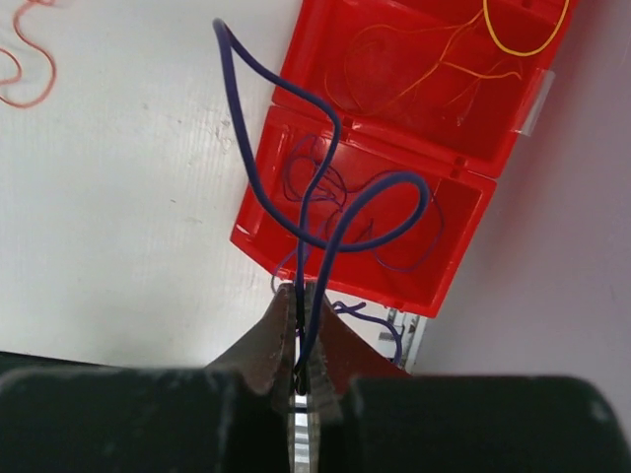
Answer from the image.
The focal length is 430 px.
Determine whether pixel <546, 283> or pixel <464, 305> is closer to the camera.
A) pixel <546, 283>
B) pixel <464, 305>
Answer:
A
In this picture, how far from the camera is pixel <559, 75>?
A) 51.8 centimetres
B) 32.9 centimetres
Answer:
B
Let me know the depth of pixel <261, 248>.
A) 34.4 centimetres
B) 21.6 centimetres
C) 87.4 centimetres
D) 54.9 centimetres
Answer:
A
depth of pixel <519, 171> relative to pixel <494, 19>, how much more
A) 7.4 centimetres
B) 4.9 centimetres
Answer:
B
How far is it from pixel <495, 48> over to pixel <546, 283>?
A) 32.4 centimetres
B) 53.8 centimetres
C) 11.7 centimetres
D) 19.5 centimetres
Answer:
D
